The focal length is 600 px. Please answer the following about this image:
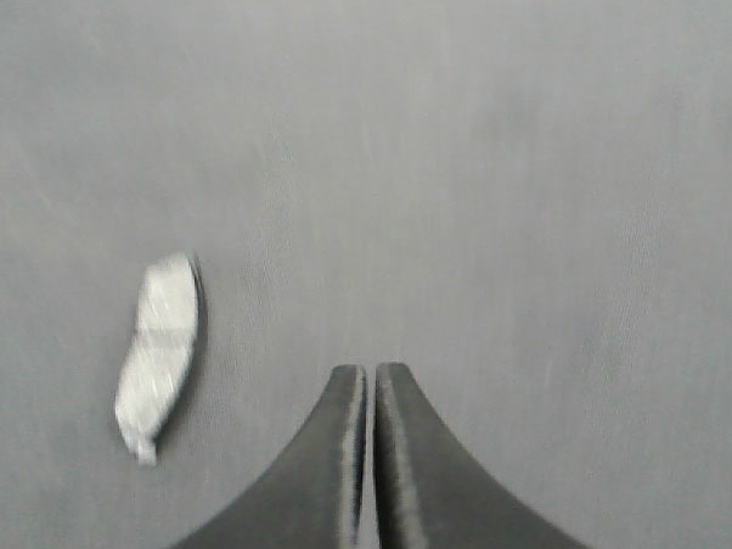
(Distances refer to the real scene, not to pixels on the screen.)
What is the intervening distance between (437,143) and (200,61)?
20.1 centimetres

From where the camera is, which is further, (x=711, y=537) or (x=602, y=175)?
(x=602, y=175)

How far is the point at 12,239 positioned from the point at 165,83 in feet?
0.517

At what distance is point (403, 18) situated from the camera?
18.69 inches

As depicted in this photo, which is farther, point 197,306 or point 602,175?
point 602,175

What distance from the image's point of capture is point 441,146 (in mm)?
406

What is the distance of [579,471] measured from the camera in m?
0.298

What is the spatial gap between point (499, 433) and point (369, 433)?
0.093m

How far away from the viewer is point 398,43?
0.461 m

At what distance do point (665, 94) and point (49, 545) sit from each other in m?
0.459

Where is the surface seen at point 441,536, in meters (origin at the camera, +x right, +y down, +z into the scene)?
(0.008, 0.027, 0.064)

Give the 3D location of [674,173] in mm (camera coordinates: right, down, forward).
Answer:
(196, -64, 382)

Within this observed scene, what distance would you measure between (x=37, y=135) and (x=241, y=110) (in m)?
0.148

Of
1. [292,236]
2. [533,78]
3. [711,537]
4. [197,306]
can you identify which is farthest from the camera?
[533,78]

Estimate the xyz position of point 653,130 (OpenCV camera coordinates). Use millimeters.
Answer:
(192, -96, 401)

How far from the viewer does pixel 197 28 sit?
0.484 m

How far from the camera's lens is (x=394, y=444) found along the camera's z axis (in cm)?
8.8

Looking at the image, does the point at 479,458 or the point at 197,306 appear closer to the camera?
the point at 479,458

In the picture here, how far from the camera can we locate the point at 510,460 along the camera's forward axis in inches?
11.91

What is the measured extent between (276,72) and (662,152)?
27.8 centimetres

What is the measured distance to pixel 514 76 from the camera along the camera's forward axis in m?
0.435

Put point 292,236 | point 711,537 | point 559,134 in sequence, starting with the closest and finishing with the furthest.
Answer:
point 711,537 < point 292,236 < point 559,134

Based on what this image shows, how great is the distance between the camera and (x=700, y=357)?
322 mm
